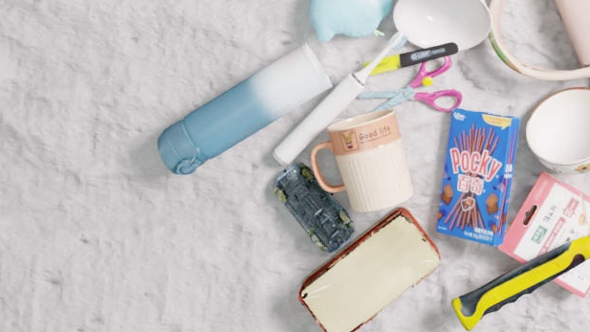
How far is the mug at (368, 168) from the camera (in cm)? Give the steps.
Edge pixels: (348, 117), (371, 212)
True size parallel to the image plane ≈ 11.7 cm
Size in the image = √((371 - 348)² + (212 - 117)²) = 98 px
Focal length ≈ 880 px
Depth = focal length · true size / size in the image = 880 · 11.7 / 98 = 105.1 cm
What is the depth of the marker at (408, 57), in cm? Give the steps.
Edge pixels: (369, 72), (458, 49)
True size parallel to the image plane ≈ 11.3 cm
Size in the image = √((458 - 369)² + (72 - 49)²) = 92 px
Depth = focal length · true size / size in the image = 880 · 11.3 / 92 = 108.1 cm
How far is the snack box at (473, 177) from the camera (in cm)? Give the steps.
Edge pixels: (487, 113), (468, 239)
True size parallel to the image plane ≈ 15.6 cm
Size in the image = √((487 - 468)² + (239 - 113)²) = 127 px
Depth = focal length · true size / size in the image = 880 · 15.6 / 127 = 108.1 cm
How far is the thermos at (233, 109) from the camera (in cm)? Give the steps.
Edge pixels: (163, 159), (320, 62)
True size parallel to the image plane ≈ 22.4 cm
Size in the image = √((320 - 163)² + (159 - 62)²) = 185 px
Depth = focal length · true size / size in the image = 880 · 22.4 / 185 = 106.6 cm
